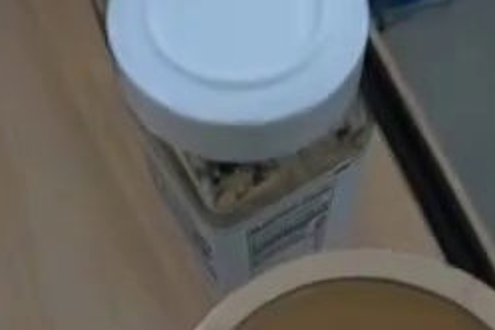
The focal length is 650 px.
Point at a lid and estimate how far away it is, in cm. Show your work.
Position in the image: (237, 8)
Opposite edges: (108, 33), (366, 33)
Span in pixels = 366 - 108 = 258 px
Physical span: about 4.4 cm
Depth = focal length * physical span / span in pixels = 650 * 4.4 / 258 = 11.1 cm
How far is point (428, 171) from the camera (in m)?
0.37
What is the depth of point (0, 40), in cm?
23.2
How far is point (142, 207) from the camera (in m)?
0.21
